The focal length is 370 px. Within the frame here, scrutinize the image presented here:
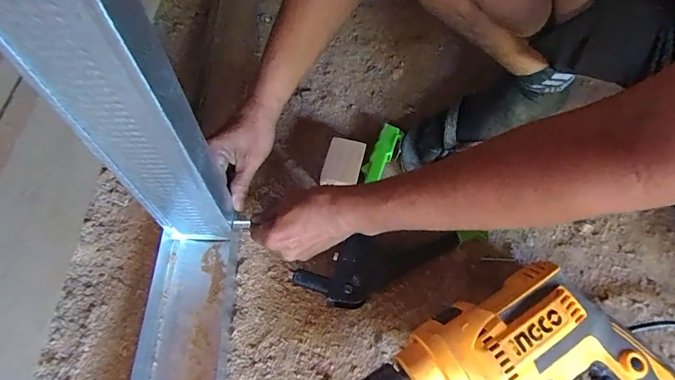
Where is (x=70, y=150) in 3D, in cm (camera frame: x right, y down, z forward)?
(-27.7, -4.1, 38.9)

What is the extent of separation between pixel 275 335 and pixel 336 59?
0.427m

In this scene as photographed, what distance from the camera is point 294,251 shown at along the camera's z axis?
381 mm

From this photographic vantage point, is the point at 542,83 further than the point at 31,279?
Yes

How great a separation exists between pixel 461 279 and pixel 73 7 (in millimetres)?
400

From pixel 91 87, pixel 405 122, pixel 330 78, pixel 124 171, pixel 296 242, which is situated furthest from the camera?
pixel 330 78

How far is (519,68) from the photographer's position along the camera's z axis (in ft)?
1.364

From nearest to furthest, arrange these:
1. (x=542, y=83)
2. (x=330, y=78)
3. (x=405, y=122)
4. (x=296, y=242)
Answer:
(x=296, y=242), (x=542, y=83), (x=405, y=122), (x=330, y=78)

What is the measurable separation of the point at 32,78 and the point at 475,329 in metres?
0.366

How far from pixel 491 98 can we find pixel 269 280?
0.349 meters

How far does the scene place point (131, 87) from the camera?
0.239 metres

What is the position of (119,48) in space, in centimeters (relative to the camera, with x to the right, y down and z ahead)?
(-12.3, -8.0, 21.1)

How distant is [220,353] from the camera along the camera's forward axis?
368mm

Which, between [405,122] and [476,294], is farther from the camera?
[405,122]

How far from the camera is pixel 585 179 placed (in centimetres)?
22.2

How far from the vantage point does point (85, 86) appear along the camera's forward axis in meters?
0.239

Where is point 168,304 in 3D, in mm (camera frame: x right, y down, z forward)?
(-177, 120, 392)

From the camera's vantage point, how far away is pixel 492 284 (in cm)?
41.2

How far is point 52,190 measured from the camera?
371mm

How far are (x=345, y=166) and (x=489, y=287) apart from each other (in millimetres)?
215

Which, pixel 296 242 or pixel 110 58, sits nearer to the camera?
pixel 110 58

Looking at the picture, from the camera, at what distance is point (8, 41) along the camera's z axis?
0.208 meters

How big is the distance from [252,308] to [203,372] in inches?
2.86
